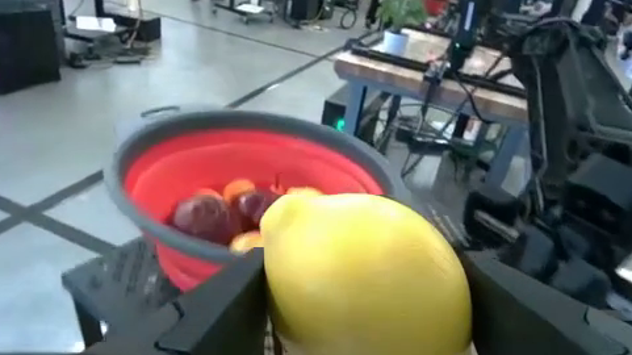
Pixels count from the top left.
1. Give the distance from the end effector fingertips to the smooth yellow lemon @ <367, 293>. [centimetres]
Around 2.8 centimetres, I'd say.
